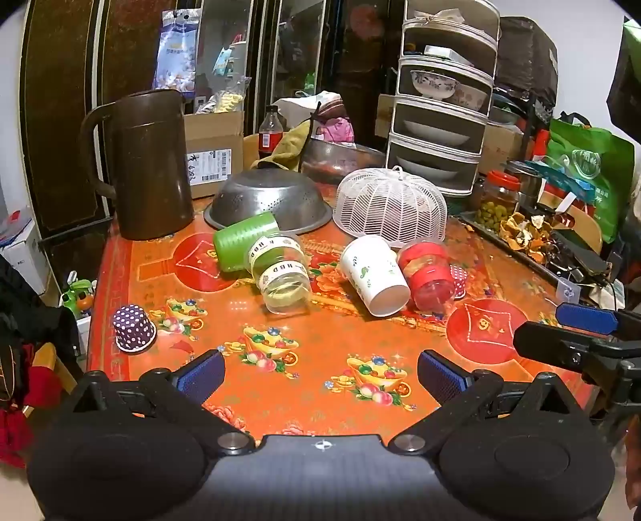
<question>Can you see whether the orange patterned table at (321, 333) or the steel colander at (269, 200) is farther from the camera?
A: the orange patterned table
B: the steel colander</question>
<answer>B: the steel colander</answer>
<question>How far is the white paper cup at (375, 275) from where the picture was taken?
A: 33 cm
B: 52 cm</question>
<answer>A: 33 cm</answer>
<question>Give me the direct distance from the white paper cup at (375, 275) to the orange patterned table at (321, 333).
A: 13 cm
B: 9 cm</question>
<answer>B: 9 cm</answer>
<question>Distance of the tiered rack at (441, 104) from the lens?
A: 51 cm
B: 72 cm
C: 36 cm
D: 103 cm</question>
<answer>A: 51 cm</answer>
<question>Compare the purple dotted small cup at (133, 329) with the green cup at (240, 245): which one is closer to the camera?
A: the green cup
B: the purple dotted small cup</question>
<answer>B: the purple dotted small cup</answer>
